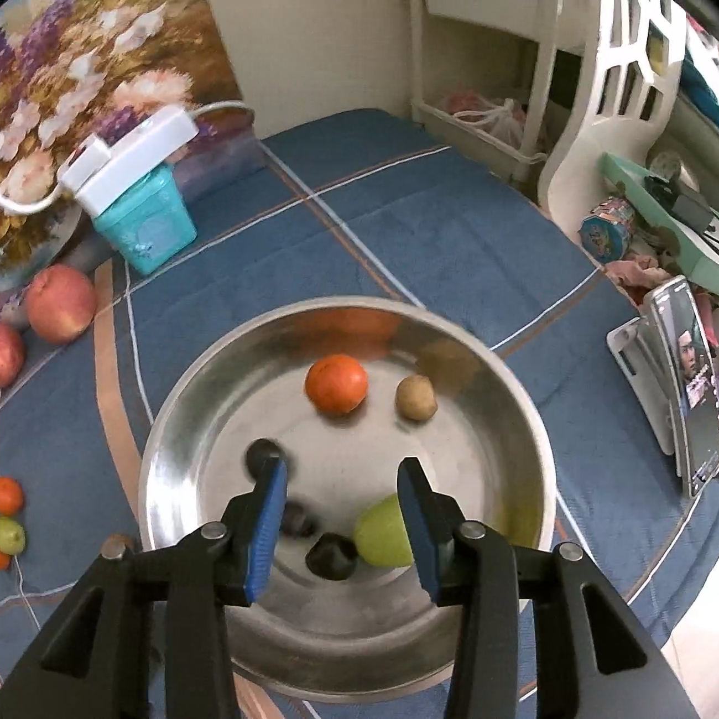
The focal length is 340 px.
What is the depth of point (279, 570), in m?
0.18
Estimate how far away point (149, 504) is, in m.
0.17
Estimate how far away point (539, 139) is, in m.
0.27
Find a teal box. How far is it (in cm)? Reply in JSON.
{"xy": [147, 220], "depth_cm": 23.7}
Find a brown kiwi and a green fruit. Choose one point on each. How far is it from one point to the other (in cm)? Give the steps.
Brown kiwi: at (415, 397), depth ≈ 19.0 cm
Green fruit: at (382, 533), depth ≈ 15.1 cm
Difference in the image plane ≈ 6.8 cm
Depth difference = 19.0 - 15.1 = 3.9 cm
Straight-line distance = sqrt(difference in the image plane^2 + depth difference^2) = sqrt(6.8^2 + 3.9^2) = 7.8 cm
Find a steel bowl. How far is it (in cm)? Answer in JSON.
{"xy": [523, 420], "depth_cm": 16.6}
